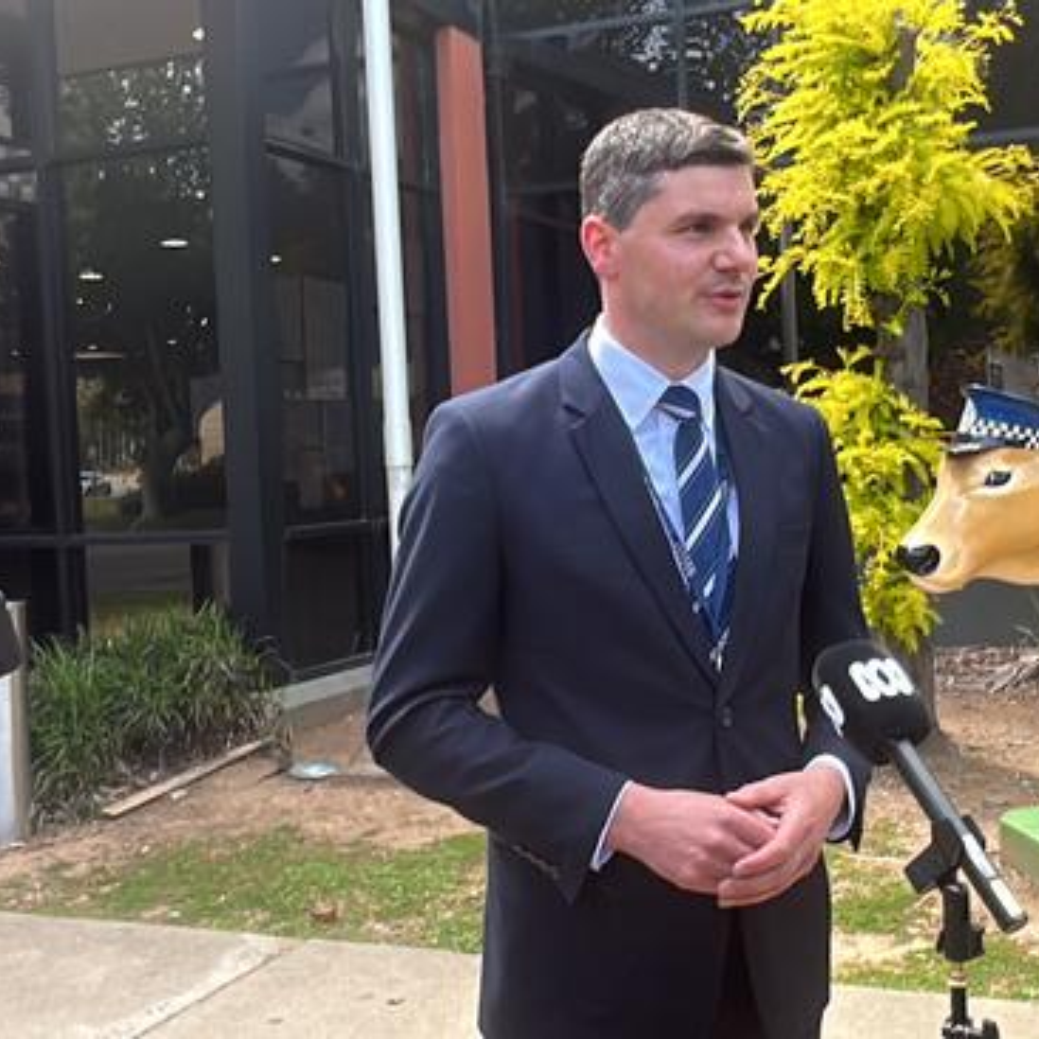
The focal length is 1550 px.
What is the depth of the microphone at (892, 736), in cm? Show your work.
Edges: (857, 640), (1004, 932)
True size across the view ≈ 41.7 cm
Size in pixels = √((1004 − 857)² + (932 − 640)²) = 327 px
Distance from the camera = focal length × true size / size in pixels = 1550 × 41.7 / 327 = 197.7 cm
